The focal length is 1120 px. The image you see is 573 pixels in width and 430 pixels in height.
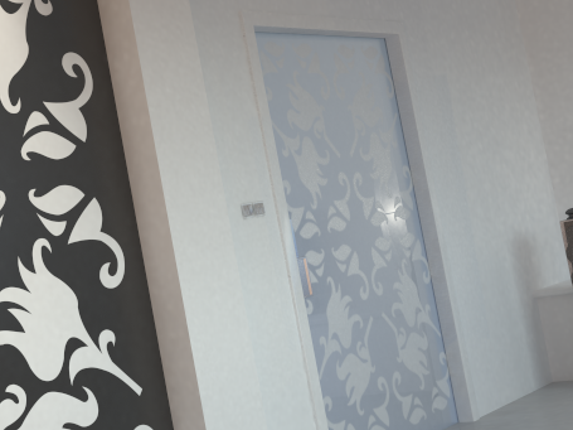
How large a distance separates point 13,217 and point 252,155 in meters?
1.58

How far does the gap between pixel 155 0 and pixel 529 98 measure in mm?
4071

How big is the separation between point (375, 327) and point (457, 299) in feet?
2.69

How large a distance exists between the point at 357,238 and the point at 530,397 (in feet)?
6.09

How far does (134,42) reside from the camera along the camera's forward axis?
196 inches

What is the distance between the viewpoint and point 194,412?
195 inches

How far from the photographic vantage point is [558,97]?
27.3 feet

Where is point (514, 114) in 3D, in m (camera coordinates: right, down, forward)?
(1.66, -0.74, 8.14)

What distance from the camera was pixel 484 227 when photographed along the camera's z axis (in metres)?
7.53

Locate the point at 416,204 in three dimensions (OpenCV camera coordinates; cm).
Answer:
(82, -6, 709)

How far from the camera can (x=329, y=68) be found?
260 inches

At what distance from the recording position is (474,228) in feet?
24.4

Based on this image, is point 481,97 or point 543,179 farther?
point 543,179

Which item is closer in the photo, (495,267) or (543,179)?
(495,267)

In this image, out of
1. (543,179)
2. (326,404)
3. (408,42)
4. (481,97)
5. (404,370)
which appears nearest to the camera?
(326,404)

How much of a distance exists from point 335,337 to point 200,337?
55.3 inches

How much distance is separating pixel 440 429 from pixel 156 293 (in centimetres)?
258

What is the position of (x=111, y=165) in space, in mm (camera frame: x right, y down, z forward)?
(-788, -221, 5012)

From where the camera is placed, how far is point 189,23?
17.3 ft

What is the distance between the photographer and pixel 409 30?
7203mm

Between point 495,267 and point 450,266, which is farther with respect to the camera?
point 495,267

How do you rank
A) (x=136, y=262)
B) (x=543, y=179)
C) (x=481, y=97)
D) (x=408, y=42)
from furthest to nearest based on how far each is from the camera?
1. (x=543, y=179)
2. (x=481, y=97)
3. (x=408, y=42)
4. (x=136, y=262)

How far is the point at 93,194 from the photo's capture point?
4903mm
